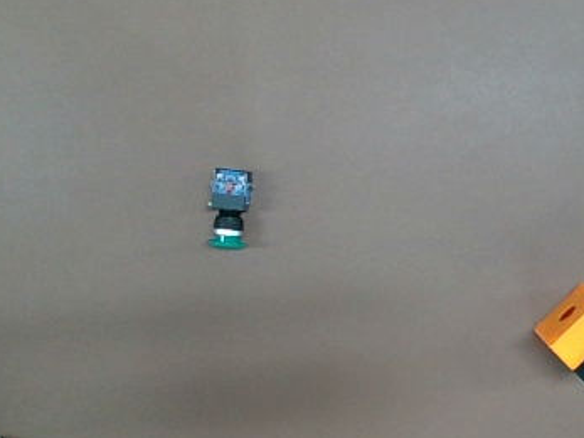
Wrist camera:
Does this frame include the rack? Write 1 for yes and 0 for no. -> 0
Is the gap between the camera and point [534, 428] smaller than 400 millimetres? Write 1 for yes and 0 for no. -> 0
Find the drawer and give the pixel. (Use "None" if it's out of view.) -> None
